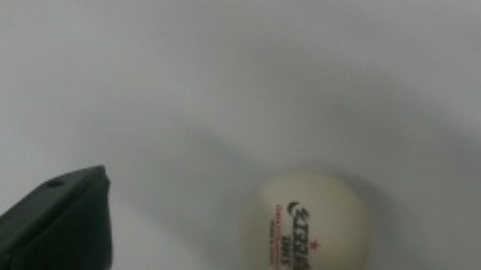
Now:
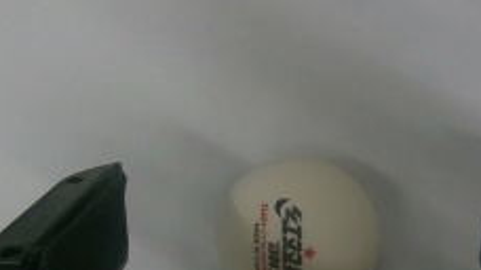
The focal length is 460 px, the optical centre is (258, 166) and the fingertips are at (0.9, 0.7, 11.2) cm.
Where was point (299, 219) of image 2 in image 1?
[306, 218]
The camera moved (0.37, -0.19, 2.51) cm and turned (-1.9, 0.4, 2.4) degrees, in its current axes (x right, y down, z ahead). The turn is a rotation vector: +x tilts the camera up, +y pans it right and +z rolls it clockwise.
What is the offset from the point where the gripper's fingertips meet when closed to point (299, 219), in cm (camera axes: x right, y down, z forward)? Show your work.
Match in image 1: (306, 218)
Lens distortion: small
Without the rotation = (306, 218) rotated by (1.9, -0.4, -2.4) degrees = (304, 201)
Parallax in y = 201 - 219 = -18 px
Pixels from centre = 201 - 166 = 35 px
Depth = (focal length * move down - pixels from centre * move ahead) / parallax = (460 * (-0.19) - 35 * 2.51) / (-18) = (-87.4 - 87.85) / (-18) = -175.25 / (-18) = 9.7 cm
Right of the camera = (x - centre x) * depth / focal length = (299 - 258) * 9.7 / 460 = 0.9 cm
Down from the camera = (y - centre y) * depth / focal length = (219 - 166) * 9.7 / 460 = 1.1 cm
Offset = (right, down, depth) - fingertips = (0.9, 1.1, 9.7) - (0.9, 0.7, 11.2) = (0.0, 0.4, -1.5) cm
Is that point where the fingertips would close? yes
